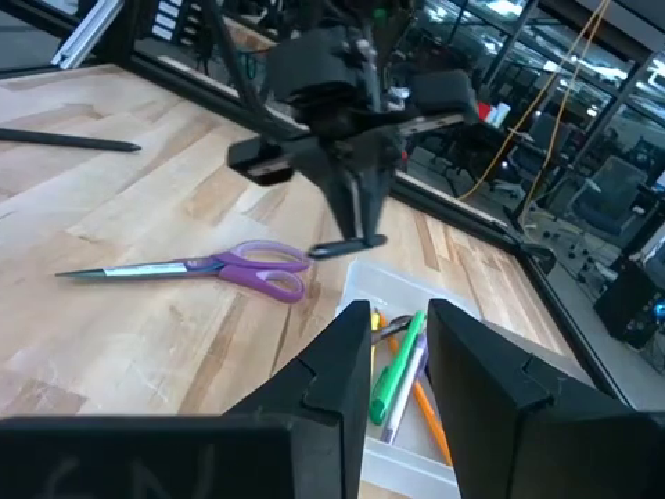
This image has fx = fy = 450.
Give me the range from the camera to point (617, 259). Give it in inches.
133.6 in.
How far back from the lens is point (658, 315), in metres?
2.866 m.
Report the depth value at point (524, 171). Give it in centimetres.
379.2 cm.
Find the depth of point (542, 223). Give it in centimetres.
381.7 cm.
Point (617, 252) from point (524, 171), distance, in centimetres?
100.7 cm.
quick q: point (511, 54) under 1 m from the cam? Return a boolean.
False
